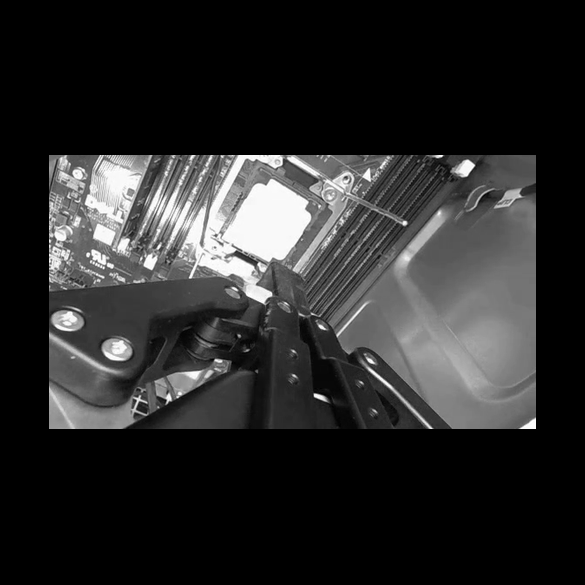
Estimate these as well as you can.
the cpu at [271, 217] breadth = 1.8 inches
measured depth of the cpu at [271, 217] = 8.8 inches
